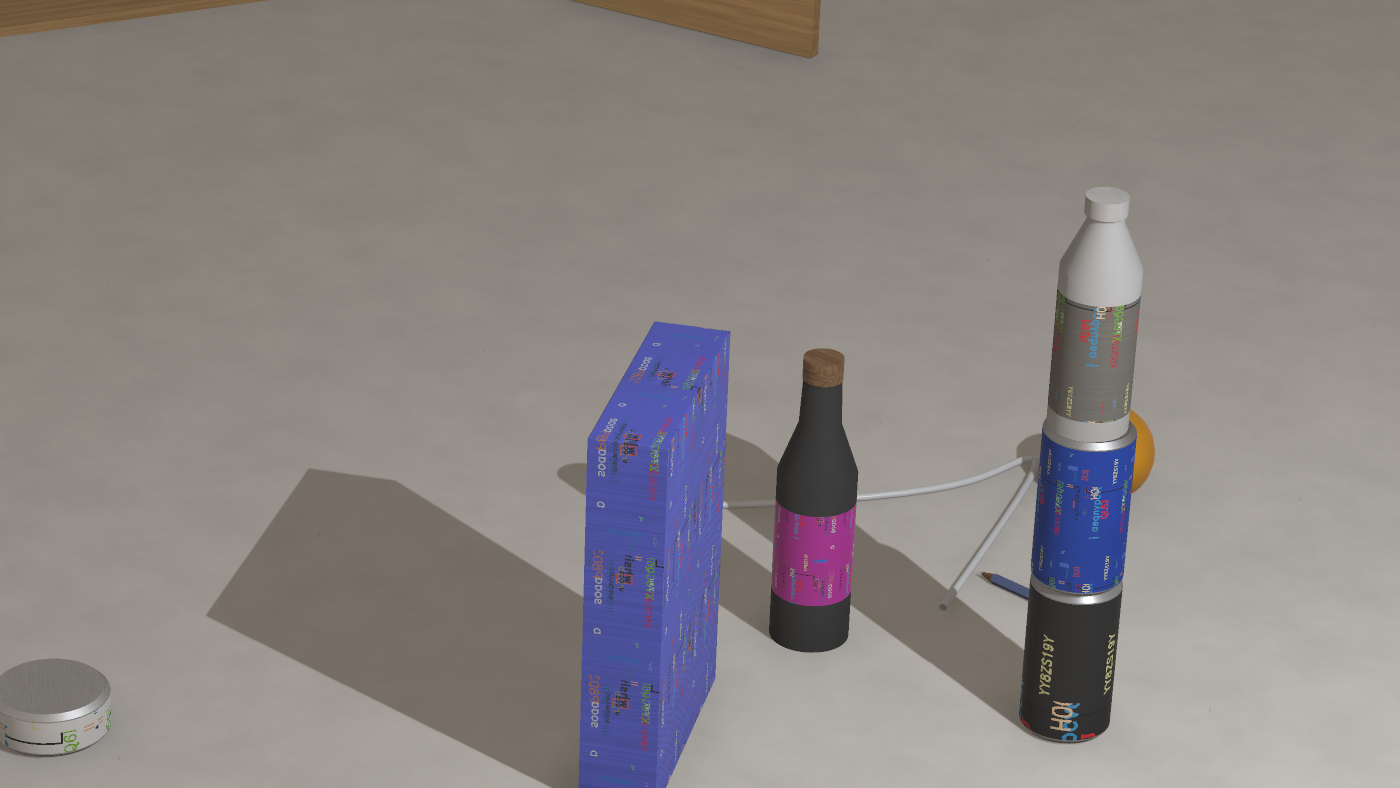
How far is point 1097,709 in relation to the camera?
2831 millimetres

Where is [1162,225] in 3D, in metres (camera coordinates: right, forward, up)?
(0.431, 3.672, 0.157)

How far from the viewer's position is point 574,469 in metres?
3.193

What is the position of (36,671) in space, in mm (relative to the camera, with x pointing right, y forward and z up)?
(-473, 2811, -198)

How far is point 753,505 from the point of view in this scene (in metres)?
3.141

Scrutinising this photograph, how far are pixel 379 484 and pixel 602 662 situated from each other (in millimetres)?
512

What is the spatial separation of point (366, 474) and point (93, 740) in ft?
1.499

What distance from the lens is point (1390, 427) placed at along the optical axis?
3314mm

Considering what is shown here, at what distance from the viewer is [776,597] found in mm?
2940

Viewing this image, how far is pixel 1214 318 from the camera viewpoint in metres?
3.494

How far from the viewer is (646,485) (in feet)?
8.619

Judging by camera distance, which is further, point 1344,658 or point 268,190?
point 268,190

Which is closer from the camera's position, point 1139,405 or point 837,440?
point 837,440

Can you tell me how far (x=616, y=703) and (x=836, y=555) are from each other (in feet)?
0.902

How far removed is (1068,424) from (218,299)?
997mm

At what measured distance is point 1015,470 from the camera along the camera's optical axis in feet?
10.561

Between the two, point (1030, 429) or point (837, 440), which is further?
point (1030, 429)
